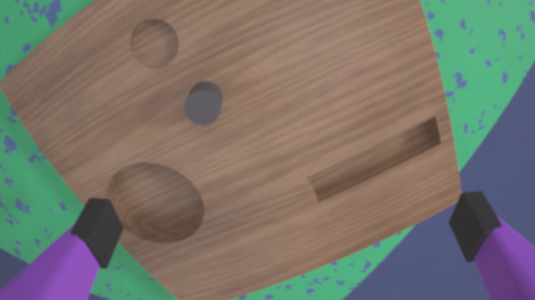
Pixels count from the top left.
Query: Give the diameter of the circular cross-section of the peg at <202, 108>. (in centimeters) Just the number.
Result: 1.2
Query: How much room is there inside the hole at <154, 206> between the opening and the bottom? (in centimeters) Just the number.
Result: 1.1
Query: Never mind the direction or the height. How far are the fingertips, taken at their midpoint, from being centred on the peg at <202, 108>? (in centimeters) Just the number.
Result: 3.6
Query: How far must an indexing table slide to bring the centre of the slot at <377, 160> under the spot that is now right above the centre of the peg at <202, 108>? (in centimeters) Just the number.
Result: 7.4
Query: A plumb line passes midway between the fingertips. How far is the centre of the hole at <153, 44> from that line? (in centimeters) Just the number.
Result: 6.2
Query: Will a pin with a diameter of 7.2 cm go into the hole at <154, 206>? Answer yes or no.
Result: no
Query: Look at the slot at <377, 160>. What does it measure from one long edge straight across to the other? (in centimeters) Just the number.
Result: 1.5
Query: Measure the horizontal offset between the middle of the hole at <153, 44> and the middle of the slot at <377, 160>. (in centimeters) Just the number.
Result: 9.8
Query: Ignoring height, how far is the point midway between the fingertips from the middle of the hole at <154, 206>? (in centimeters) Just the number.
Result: 5.6
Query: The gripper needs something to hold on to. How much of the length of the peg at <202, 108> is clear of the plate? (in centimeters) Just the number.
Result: 1.1
